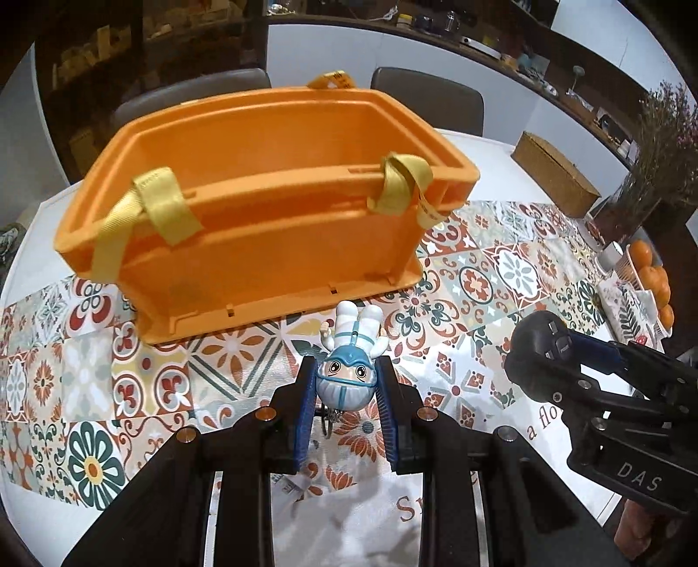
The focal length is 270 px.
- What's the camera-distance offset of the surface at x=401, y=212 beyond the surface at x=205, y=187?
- 3.9 cm
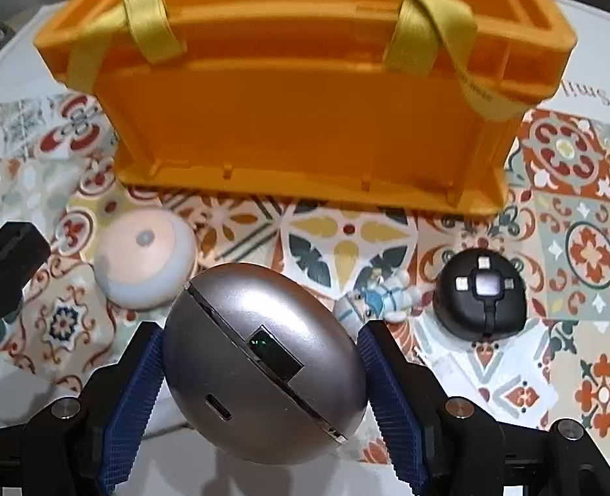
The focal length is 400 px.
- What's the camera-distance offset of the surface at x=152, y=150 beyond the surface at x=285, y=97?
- 6.6 cm
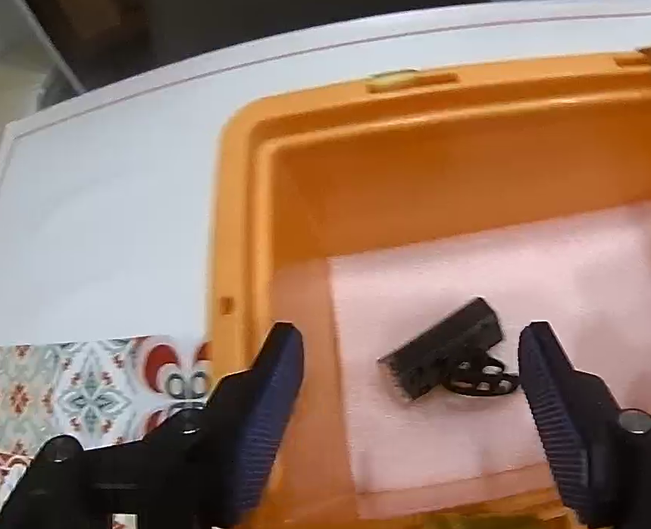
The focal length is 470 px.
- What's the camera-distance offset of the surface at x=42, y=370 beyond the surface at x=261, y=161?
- 14.0 cm
